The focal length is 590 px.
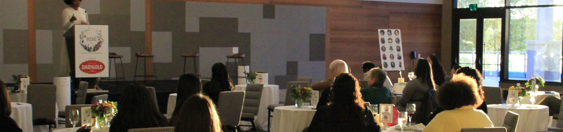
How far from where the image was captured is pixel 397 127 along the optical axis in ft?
15.2

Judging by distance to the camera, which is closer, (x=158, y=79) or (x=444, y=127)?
(x=444, y=127)

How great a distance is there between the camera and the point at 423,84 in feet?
20.9

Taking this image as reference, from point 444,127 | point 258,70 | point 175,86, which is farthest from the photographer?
point 258,70

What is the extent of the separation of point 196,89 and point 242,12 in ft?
25.6

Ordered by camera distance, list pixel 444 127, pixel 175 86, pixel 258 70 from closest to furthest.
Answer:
pixel 444 127 < pixel 175 86 < pixel 258 70

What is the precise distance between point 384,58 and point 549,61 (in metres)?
3.72

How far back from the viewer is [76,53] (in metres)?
7.56

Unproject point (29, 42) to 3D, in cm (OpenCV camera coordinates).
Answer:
(-458, -42, 1084)

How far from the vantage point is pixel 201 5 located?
12.2m

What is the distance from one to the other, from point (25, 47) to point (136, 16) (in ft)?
6.79

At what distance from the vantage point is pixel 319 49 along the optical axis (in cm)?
1357

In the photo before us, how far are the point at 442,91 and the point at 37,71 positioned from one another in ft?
30.1

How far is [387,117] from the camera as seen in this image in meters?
4.66

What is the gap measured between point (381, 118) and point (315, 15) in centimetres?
888

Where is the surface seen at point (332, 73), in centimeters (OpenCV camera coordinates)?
(56, 8, 638)

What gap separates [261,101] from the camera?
8.88 metres

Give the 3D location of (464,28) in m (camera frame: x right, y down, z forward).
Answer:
(4.60, -0.93, 14.67)

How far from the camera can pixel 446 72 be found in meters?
14.9

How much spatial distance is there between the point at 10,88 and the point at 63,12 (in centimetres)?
152

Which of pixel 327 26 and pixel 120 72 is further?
pixel 327 26

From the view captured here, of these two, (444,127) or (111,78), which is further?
(111,78)

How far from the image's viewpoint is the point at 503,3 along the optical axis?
13814 mm
